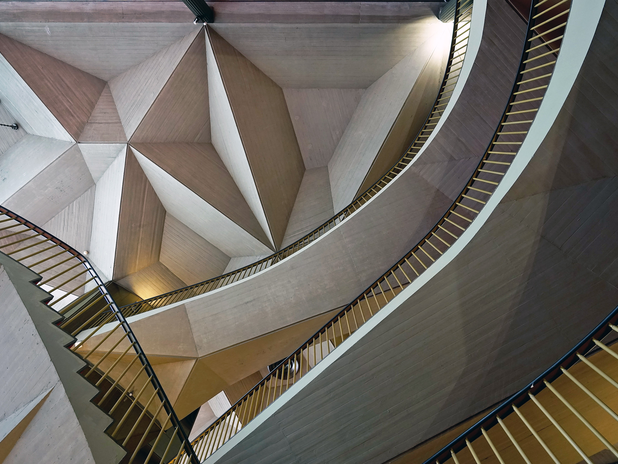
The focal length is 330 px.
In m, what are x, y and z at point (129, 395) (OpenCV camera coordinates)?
(-2.01, 1.82, 3.70)

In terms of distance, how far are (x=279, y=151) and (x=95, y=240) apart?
667 cm

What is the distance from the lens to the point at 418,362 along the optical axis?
13.8 feet

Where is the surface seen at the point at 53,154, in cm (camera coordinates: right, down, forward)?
(-765, -231, 988)

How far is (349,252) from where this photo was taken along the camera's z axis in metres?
7.14

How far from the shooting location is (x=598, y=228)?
12.4 ft

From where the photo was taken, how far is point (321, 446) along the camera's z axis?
14.3 feet

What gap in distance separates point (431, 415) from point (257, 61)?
31.0 ft

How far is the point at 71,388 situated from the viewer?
3.03 metres

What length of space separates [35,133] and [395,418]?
41.1 ft

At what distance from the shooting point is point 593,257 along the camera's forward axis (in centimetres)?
389

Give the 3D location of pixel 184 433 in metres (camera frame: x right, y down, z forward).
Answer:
(-1.37, 2.21, 3.64)

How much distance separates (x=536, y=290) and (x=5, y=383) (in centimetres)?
567

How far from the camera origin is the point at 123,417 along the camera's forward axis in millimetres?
3010

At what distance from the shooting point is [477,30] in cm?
570

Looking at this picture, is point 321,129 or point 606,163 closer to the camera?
point 606,163

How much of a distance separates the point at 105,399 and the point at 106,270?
8515 millimetres

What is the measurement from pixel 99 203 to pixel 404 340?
10397 mm

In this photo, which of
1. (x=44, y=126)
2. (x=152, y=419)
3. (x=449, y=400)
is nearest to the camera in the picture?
(x=152, y=419)

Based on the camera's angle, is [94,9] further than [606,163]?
Yes

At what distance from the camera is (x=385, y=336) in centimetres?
419

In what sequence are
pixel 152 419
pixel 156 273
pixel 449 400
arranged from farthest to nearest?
pixel 156 273 > pixel 449 400 > pixel 152 419

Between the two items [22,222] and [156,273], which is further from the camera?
[156,273]
